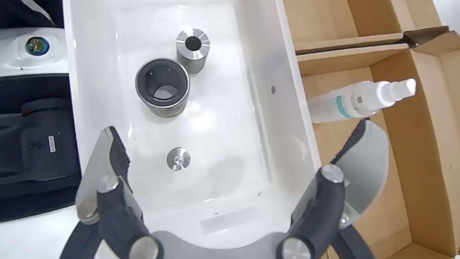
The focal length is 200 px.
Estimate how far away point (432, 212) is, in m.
0.276
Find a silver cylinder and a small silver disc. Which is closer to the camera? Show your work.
Silver cylinder: pixel (192, 52), depth ≈ 22.6 cm
Small silver disc: pixel (179, 158), depth ≈ 25.7 cm
Comparison: 22.6 < 25.7
Answer: silver cylinder
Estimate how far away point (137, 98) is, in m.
0.255
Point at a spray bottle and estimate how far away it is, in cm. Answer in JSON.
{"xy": [358, 102], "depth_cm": 20.8}
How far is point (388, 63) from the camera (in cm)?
30.6
